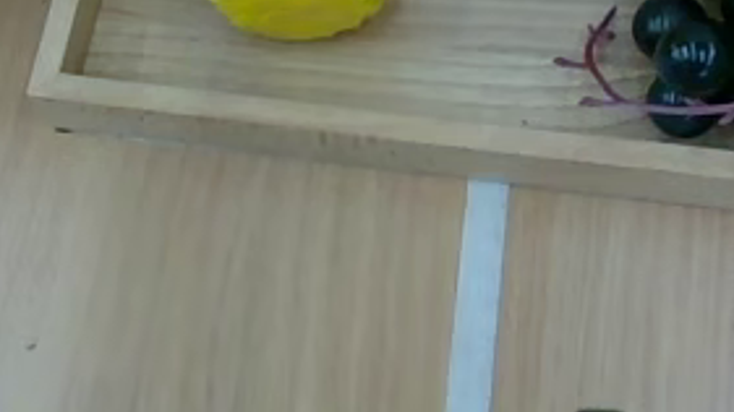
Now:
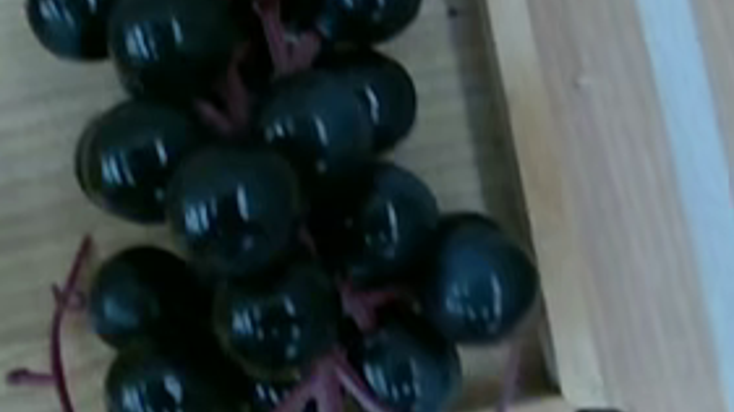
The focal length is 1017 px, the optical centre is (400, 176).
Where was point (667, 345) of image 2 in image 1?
out of view
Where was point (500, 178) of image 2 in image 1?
out of view
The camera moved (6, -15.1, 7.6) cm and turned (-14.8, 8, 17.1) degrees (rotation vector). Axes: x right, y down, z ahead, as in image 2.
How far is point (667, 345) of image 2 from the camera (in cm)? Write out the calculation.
In image 1: out of view, so can't triangulate
Estimated depth ≈ 22.5 cm
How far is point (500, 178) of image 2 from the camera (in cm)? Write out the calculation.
In image 1: out of view, so can't triangulate
Estimated depth ≈ 21.6 cm
